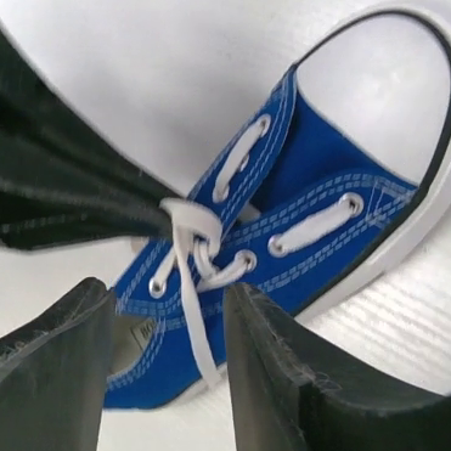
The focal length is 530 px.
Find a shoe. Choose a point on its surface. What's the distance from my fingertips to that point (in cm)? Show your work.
Where the fingertips would meet: at (166, 286), depth ~ 14.9 cm
Shoe: at (339, 172), depth ~ 20.9 cm
Ahead = object depth - fingertip depth = 20.9 - 14.9 = 6.0 cm
Right of the fingertips ~ 6.8 cm
Down from the fingertips ~ -3.8 cm
Distance = sqrt(ahead**2 + right**2 + down**2) = sqrt(6.0**2 + 6.8**2 + (-3.8)**2) = 9.8 cm
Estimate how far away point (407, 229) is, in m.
0.21
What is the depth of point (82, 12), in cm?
34.2
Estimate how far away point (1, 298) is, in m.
0.42
